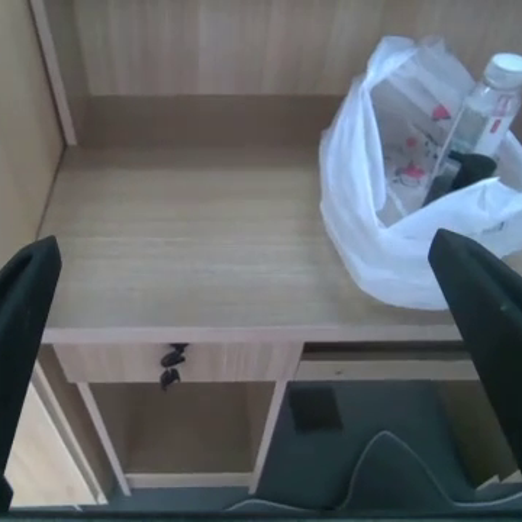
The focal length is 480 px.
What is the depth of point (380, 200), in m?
0.451
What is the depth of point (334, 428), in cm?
106.9
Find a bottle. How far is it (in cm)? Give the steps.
Pixel: (490, 108)
Edges: (462, 106), (507, 128)
Span in the image = √((507 − 462)² + (128 − 106)²) = 50 px
True span ≈ 5.0 cm
Distance = focal length × true span / span in the image = 480 × 5.0 / 50 = 48.0 cm
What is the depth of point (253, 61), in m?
0.689
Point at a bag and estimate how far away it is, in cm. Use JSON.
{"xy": [393, 122], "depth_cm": 60.8}
